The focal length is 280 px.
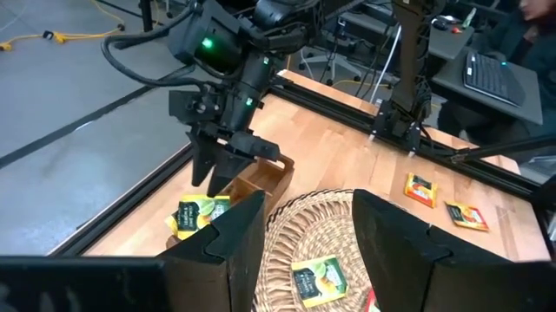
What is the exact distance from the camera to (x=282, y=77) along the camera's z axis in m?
0.840

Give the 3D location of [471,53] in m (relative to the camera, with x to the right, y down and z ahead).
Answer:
(0.804, -0.445, 1.174)

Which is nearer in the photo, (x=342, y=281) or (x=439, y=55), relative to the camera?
(x=342, y=281)

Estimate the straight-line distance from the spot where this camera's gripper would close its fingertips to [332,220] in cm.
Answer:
41.3

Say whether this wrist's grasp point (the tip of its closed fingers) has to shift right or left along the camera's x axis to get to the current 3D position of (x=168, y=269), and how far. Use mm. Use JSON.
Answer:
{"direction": "left", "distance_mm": 26}

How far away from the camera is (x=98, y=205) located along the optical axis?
1.320m

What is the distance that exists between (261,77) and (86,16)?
10.916ft

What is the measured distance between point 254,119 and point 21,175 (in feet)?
4.537

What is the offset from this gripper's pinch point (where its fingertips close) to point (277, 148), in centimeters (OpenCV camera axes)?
(-1.4, -3.1, 23.7)

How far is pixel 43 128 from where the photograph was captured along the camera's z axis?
5.259ft

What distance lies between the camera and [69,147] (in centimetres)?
153.9

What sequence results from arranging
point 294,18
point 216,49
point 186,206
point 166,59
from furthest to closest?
1. point 166,59
2. point 186,206
3. point 294,18
4. point 216,49

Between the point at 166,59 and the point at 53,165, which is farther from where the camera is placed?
the point at 166,59

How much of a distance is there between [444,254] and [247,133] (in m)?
0.284

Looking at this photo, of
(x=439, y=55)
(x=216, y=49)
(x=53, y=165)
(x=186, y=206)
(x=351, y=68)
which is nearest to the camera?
(x=216, y=49)

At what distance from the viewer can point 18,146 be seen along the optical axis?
4.829 feet

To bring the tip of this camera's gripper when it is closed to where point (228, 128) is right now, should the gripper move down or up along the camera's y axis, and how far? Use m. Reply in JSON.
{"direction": "up", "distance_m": 0.055}

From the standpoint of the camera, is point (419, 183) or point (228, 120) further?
point (419, 183)

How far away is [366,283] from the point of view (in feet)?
1.401

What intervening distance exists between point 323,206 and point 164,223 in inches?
10.80

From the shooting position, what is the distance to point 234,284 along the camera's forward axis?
0.234 feet

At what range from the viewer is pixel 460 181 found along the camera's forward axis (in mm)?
664

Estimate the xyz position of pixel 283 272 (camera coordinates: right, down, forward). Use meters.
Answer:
(0.004, 0.169, 0.415)

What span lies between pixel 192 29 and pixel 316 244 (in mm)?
359

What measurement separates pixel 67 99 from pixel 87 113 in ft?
0.710

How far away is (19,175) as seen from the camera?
1.356 metres

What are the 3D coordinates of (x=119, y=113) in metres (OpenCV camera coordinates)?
(-1.055, -0.299, 1.831)
